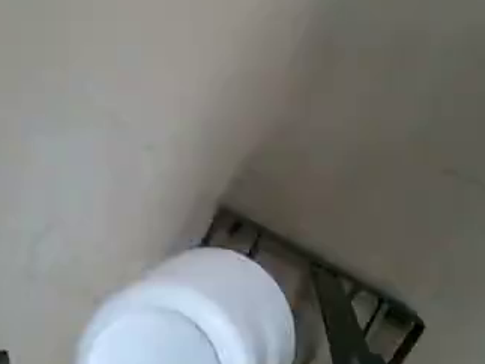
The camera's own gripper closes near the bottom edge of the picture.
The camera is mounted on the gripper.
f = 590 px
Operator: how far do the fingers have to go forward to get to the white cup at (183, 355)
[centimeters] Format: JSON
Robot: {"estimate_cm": 2.2}
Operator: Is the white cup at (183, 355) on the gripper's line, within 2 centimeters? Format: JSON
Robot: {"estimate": true}
